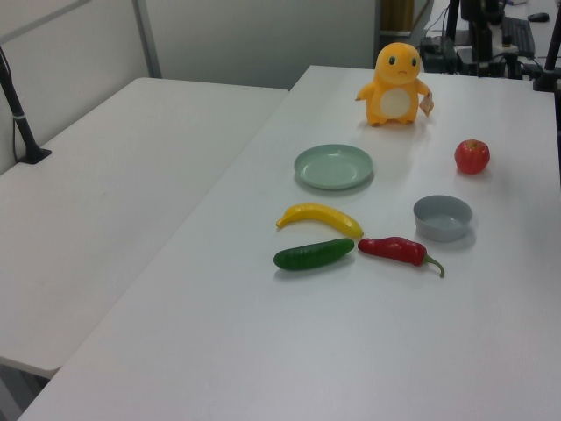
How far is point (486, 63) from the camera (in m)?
1.113
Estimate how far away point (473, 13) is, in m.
1.080
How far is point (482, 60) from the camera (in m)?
1.097
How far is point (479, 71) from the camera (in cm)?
112.6
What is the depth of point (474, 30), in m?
1.119
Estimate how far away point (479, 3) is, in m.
1.068
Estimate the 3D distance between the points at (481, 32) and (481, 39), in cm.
1.4
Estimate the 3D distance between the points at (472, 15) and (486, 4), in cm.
3.2
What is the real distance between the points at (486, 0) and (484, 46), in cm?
8.8
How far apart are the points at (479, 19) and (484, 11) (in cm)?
1.7
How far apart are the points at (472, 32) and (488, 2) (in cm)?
7.0
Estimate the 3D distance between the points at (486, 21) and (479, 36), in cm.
4.0
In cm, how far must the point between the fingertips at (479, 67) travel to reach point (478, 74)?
5.1
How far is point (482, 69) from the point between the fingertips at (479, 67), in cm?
6.0
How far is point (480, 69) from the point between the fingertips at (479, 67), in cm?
6.0
